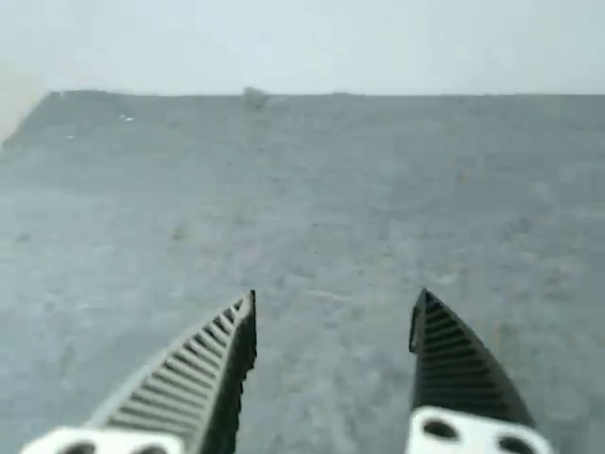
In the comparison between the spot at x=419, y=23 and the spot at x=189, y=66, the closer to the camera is the spot at x=419, y=23.
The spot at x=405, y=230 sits 296 millimeters from the camera.
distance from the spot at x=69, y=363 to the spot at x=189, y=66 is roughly 332 millimeters
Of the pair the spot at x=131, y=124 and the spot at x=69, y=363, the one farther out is the spot at x=131, y=124.
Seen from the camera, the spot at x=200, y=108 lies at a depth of 420 millimeters.
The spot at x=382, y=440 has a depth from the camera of 222 millimeters.
